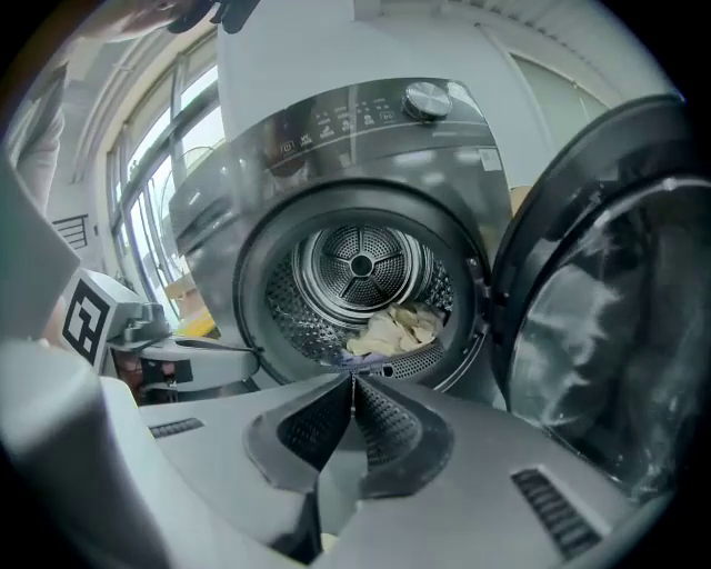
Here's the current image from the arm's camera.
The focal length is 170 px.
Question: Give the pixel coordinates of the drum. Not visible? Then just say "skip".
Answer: 361,268

